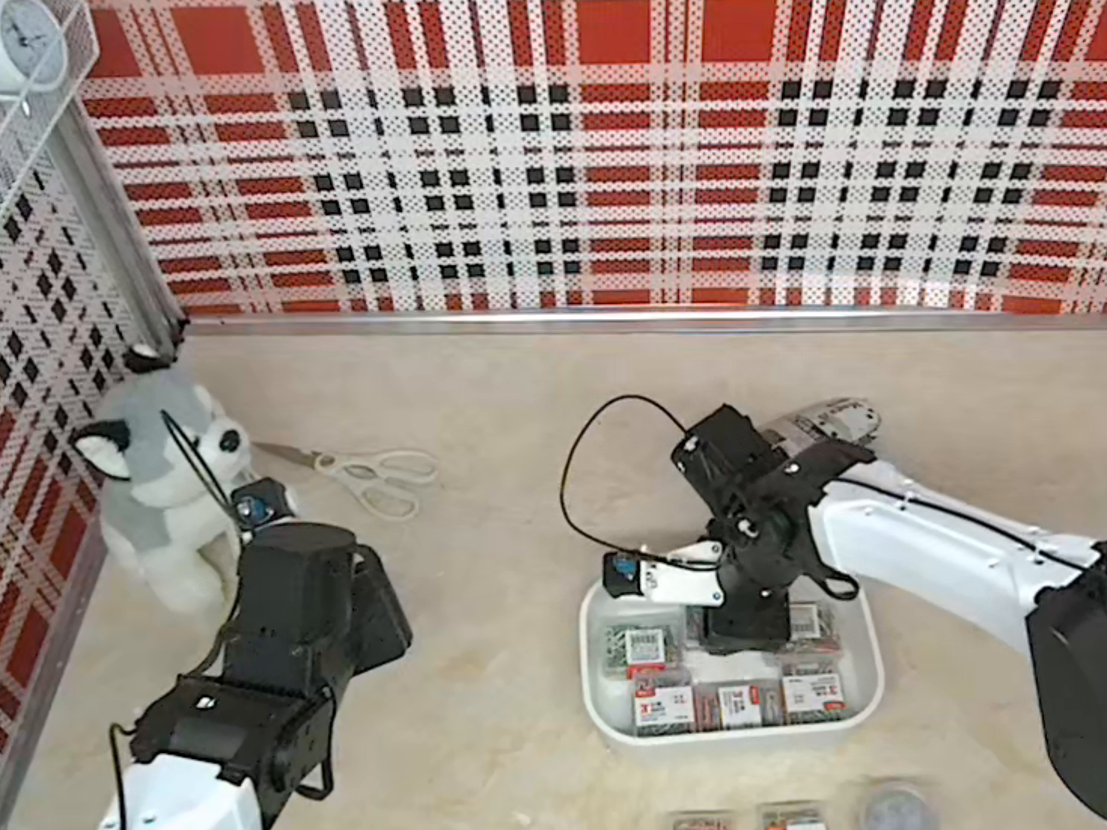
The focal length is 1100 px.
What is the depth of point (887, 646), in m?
0.906
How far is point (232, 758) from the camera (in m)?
0.552
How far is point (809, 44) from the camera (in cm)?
103.0
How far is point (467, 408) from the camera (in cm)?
118.3
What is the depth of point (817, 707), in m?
0.915
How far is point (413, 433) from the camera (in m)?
1.159
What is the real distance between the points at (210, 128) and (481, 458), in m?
0.420
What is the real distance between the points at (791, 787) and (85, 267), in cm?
86.0
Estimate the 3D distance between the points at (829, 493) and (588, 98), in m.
0.555
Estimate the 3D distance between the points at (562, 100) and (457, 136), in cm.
11.5
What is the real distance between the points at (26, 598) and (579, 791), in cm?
54.2
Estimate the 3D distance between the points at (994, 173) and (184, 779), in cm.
96.0
